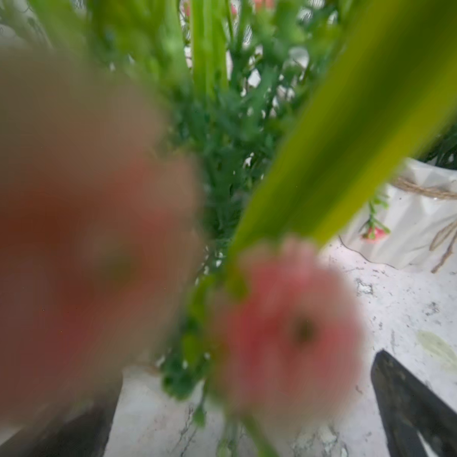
Q1. Camera distance of the white pot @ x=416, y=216?
A: 41.8 cm
B: 15.0 cm
C: 9.0 cm
D: 25.0 cm
A1. B: 15.0 cm

Q2. What's the horizontal offset of the white pot from the tool tip in this view?
A: right by 9.9 cm
B: left by 9.9 cm
A2. A: right by 9.9 cm

Q3. What's the vertical misalignment between the gripper heading and the white pot, seen in the wrist cam?
A: up by 2.3 cm
B: down by 2.3 cm
A3. A: up by 2.3 cm

